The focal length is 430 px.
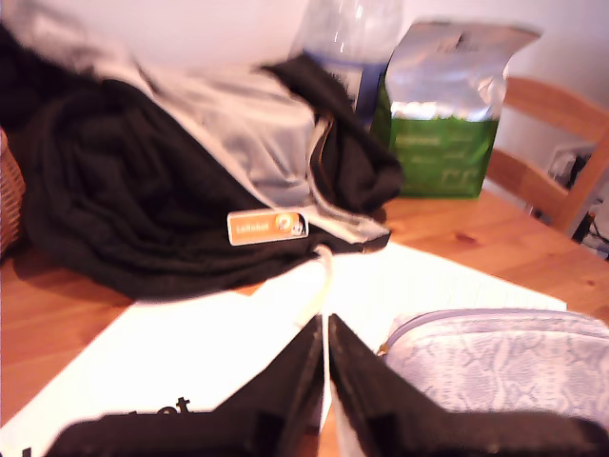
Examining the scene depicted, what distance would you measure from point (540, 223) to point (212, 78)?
0.516m

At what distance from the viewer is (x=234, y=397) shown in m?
0.086

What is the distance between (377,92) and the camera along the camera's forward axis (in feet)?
2.174

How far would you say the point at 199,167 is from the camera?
1.609 feet

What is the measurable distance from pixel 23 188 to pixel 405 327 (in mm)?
390

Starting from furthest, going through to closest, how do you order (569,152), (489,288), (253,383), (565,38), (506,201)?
(569,152)
(565,38)
(506,201)
(489,288)
(253,383)

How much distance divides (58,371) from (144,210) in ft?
0.599

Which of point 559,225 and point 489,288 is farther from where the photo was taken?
point 559,225

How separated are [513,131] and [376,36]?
0.692m

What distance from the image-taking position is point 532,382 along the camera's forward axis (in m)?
0.301

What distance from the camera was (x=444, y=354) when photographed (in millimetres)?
299

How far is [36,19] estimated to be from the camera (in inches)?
17.26

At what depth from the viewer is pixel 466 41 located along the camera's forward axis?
0.590 metres

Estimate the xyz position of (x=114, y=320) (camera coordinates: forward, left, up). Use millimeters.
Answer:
(390, 177, -78)

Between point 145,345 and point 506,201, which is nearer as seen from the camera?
point 145,345

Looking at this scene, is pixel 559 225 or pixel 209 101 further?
pixel 559 225

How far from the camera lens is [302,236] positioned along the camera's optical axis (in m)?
0.525

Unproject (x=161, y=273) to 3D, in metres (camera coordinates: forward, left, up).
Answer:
(0.430, 0.150, -0.040)

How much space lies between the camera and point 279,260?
48.5 centimetres

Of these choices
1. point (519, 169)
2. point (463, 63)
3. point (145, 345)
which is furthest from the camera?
point (519, 169)

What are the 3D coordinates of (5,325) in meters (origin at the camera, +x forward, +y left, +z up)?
(0.371, 0.263, -0.079)

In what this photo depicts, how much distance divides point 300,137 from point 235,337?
0.282 m

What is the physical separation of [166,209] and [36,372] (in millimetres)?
206
